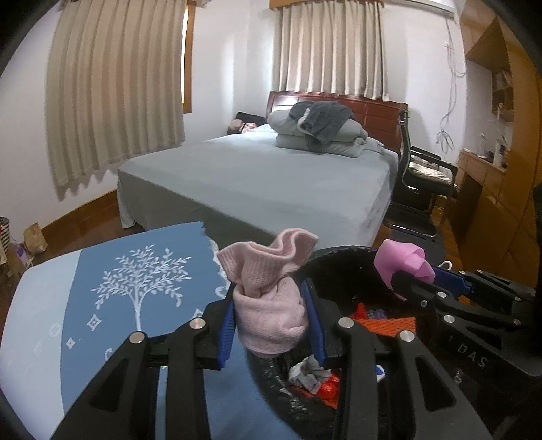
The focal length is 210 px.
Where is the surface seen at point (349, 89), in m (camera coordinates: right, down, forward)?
(0.883, -1.588, 1.805)

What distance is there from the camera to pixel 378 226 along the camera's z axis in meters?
1.09

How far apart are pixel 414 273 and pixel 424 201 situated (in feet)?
6.67

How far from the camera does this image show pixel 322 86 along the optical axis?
195.6 centimetres

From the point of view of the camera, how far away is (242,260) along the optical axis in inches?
3.89

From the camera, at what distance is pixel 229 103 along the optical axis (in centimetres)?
252.5

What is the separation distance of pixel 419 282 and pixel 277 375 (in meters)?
0.16

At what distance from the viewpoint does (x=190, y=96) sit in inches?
77.56

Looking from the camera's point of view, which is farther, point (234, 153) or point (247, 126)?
point (247, 126)

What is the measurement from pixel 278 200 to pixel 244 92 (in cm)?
282.8

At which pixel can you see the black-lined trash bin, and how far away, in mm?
(342, 257), 359 mm

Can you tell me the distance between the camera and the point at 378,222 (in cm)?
102.5

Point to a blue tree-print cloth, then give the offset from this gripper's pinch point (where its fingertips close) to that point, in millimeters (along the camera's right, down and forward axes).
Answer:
[136,288], offset (-228, 62, 159)

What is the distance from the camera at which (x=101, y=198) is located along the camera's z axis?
1.54 m

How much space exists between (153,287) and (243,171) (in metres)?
0.75

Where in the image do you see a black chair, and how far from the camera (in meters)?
[427,183], 1.160 meters

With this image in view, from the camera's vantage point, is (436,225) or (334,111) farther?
(436,225)

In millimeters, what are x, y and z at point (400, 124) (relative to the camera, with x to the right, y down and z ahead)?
(926, -760, 1128)

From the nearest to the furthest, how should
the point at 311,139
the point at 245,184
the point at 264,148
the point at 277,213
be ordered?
the point at 277,213 → the point at 245,184 → the point at 311,139 → the point at 264,148

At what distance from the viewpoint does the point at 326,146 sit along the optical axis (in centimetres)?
136.1

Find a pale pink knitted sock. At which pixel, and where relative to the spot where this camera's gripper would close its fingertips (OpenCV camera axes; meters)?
(271,298), offset (0.001, -0.003, -0.035)

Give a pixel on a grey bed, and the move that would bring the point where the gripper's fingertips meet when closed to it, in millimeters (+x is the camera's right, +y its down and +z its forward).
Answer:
(271, 176), offset (3, -273, 758)
